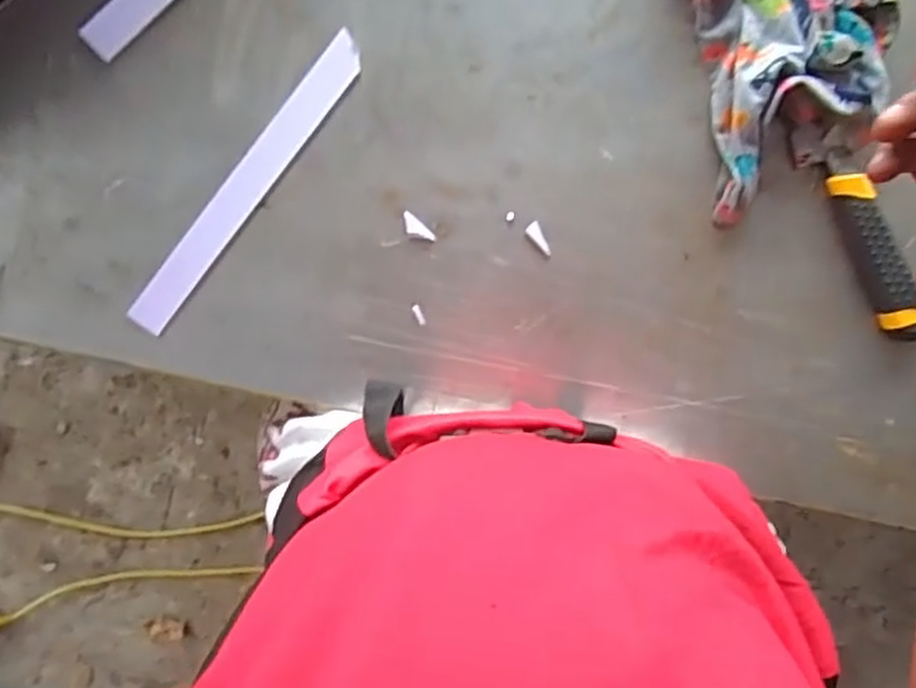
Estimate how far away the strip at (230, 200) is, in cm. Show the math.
Edge pixels: (355, 45), (140, 327)
True size ≈ 25.3 cm
Size in the image = √((355 - 140)² + (327 - 45)²) = 355 px
Focal length ≈ 760 px
Depth = focal length × true size / size in the image = 760 × 25.3 / 355 = 54.2 cm
